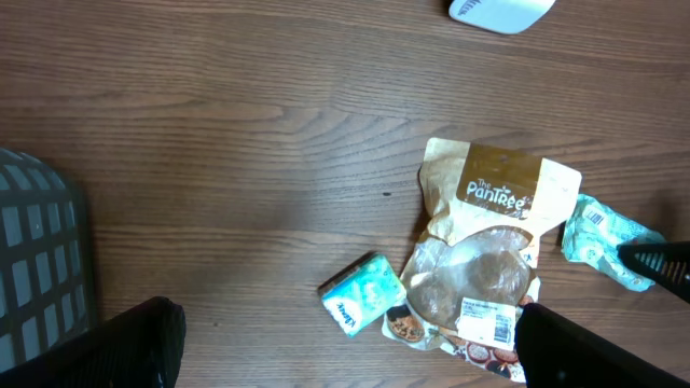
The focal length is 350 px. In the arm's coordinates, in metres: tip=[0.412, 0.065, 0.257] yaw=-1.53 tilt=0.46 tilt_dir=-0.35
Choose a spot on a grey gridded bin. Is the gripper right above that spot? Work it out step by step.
Grey gridded bin: pixel (46, 269)
Spot straight below the gripper: (297, 218)
Error right in the picture ≈ -0.172 m
Error up in the picture ≈ -0.024 m
Picture right, in the arm's axes = (cos(yaw), sin(yaw)) = (cos(-1.53), sin(-1.53)) = (0.041, -0.999)
Picture up, in the arm's axes = (-sin(yaw), cos(yaw)) = (0.999, 0.041)
Move = error right × picture right + error up × picture up = -0.172 × (0.041, -0.999) + (-0.024) × (0.999, 0.041) = (-0.031, 0.171) m
New position = tip + move = (0.412, 0.065) + (-0.031, 0.171) = (0.381, 0.236) m
Distance to move = √((-0.031)² + 0.171²) = 0.174 m
Lined up (within 0.02 m)? 0.174 ≥ 0.02, so no
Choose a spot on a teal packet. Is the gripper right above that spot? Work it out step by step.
Teal packet: pixel (599, 230)
Spot straight below the gripper: (297, 218)
Error right in the picture ≈ 0.342 m
Error up in the picture ≈ -0.015 m
Picture right, in the arm's axes = (cos(yaw), sin(yaw)) = (cos(-1.53), sin(-1.53)) = (0.041, -0.999)
Picture up, in the arm's axes = (-sin(yaw), cos(yaw)) = (0.999, 0.041)
Move = error right × picture right + error up × picture up = 0.342 × (0.041, -0.999) + (-0.015) × (0.999, 0.041) = (-0.001, -0.342) m
New position = tip + move = (0.412, 0.065) + (-0.001, -0.342) = (0.411, -0.277) m
Distance to move = √((-0.001)² + (-0.342)²) = 0.342 m
Lined up (within 0.02 m)? 0.342 ≥ 0.02, so no
